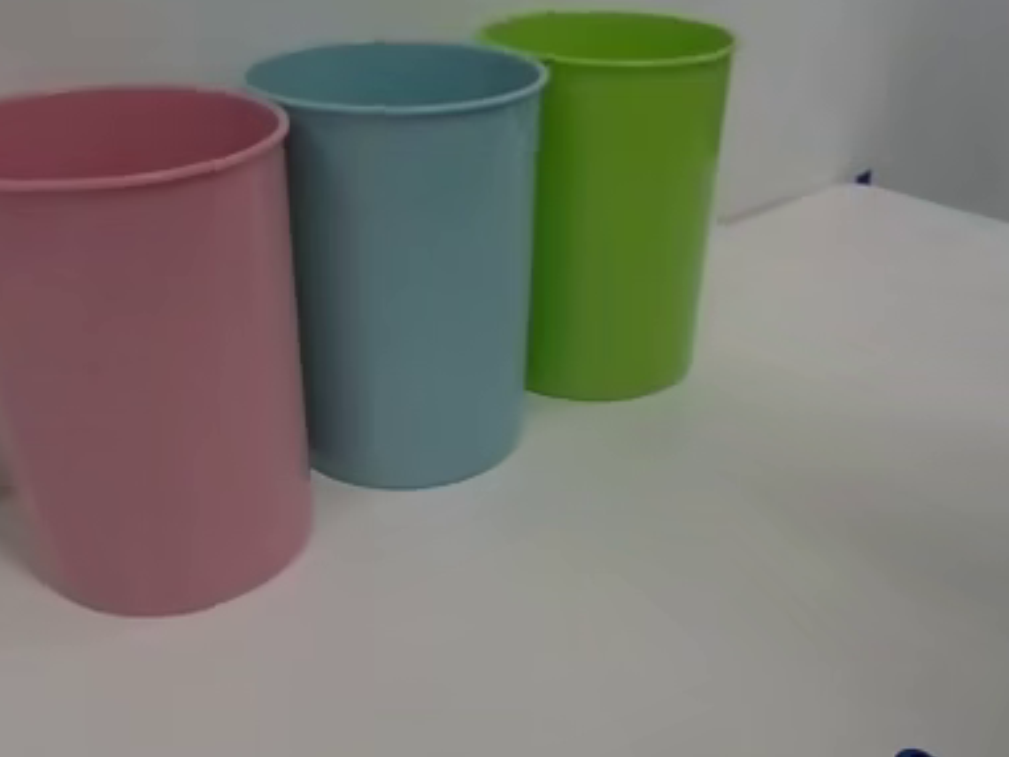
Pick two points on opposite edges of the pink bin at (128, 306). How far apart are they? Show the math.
True size ≈ 26.6 cm
Opposite edges: (92, 88), (126, 613)
Size in pixels = √((126 − 92)² + (613 − 88)²) = 526 px
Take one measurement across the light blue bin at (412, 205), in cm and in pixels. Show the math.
True size ≈ 26.8 cm
Opposite edges: (396, 43), (396, 487)
Size in pixels = 487 − 43 = 444 px
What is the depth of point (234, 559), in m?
0.53
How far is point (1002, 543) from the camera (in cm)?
59.3
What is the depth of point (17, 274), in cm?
42.4
